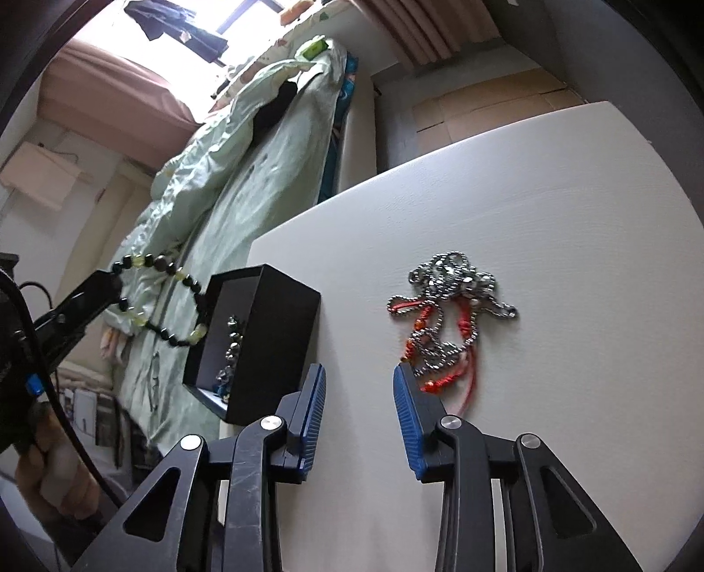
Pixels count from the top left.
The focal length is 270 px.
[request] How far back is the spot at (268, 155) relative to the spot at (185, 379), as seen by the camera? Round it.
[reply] around 11 inches
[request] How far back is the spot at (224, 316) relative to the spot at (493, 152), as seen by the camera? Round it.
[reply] around 4 inches
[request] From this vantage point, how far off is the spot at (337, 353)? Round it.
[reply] around 8 inches
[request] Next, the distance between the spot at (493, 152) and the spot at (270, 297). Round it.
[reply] around 8 inches
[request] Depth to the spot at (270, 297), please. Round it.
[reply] around 7 inches
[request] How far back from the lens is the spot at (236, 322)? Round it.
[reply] around 8 inches
